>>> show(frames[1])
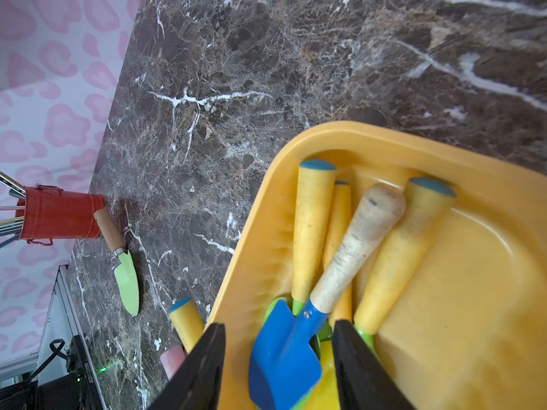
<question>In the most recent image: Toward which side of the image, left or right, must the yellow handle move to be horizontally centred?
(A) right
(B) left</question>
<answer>B</answer>
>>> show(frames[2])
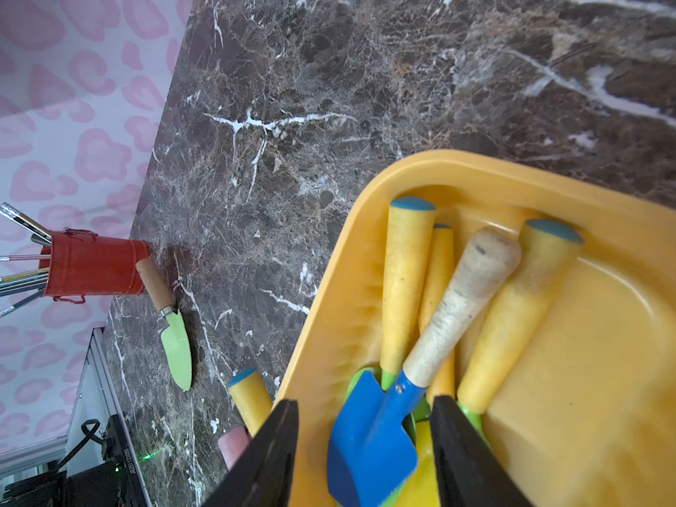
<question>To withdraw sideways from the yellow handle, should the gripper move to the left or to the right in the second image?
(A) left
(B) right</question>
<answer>A</answer>
